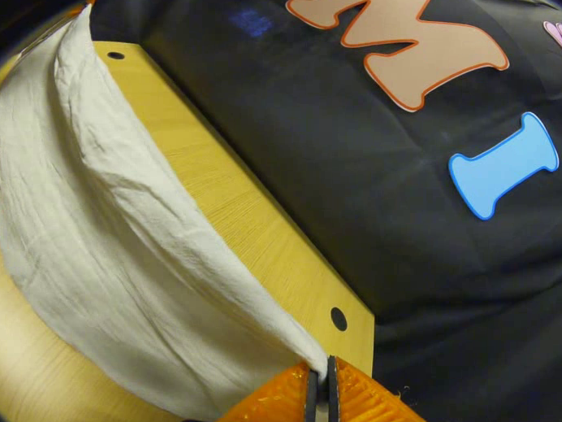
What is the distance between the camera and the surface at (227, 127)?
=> Approximately 50.1 centimeters.
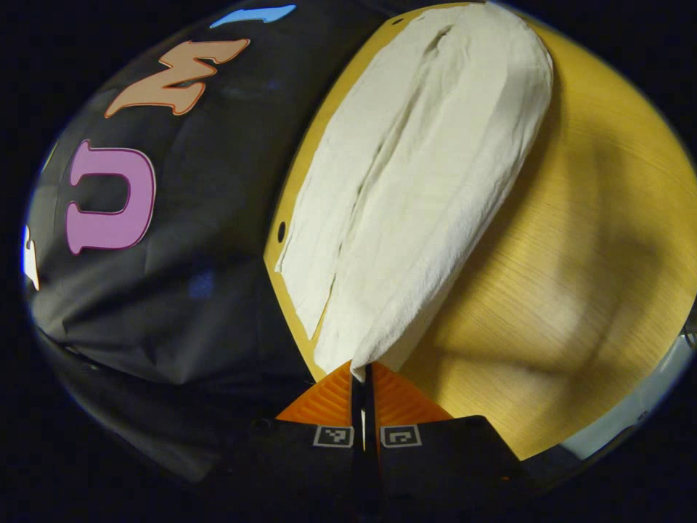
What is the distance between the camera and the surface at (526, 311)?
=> Approximately 11.1 centimeters.
